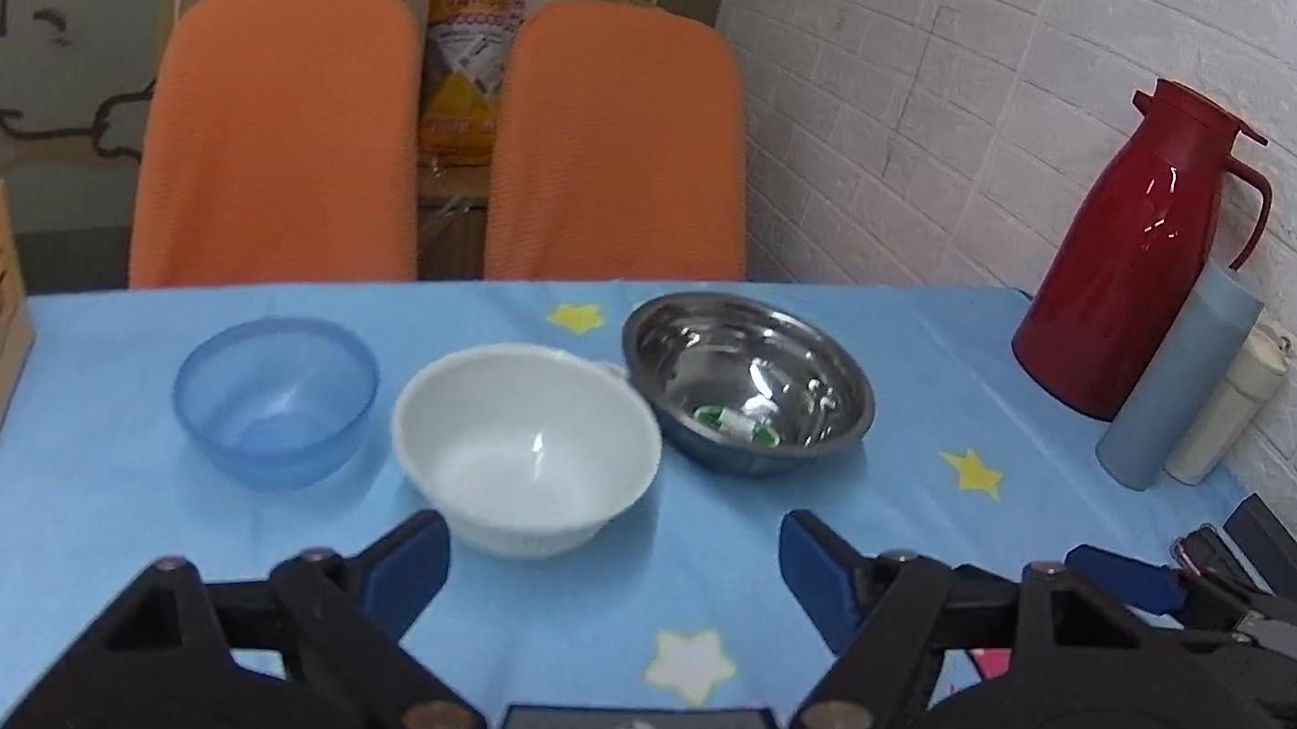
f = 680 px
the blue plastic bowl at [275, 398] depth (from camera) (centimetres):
31.7
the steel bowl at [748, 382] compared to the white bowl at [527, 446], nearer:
white bowl
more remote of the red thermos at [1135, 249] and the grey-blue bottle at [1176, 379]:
red thermos
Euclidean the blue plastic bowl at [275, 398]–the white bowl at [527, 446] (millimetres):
137
